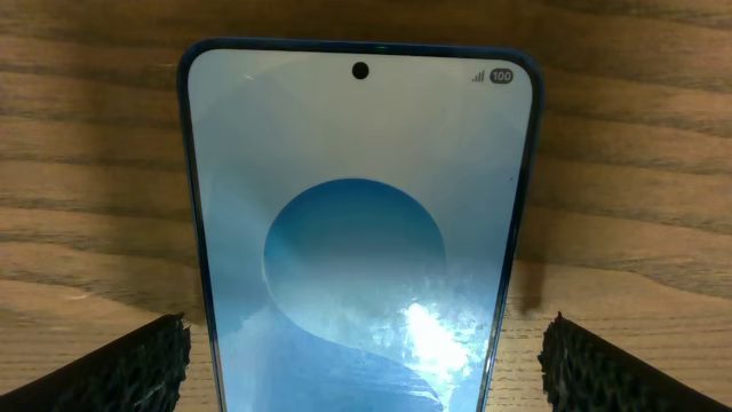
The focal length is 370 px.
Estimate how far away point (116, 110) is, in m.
0.085
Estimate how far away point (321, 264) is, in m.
0.089
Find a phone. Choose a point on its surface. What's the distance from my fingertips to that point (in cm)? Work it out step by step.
Where the fingertips would meet: at (365, 338), depth: about 9.5 cm
Phone: at (361, 141), depth: about 7.9 cm
Ahead = object depth - fingertip depth = 7.9 - 9.5 = -1.6 cm
Right of the fingertips: about -0.1 cm
Down from the fingertips: about -4.8 cm
Distance = sqrt(ahead^2 + right^2 + down^2) = sqrt((-1.6)^2 + (-0.1)^2 + (-4.8)^2) = 5.1 cm
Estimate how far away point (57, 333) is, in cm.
10.5
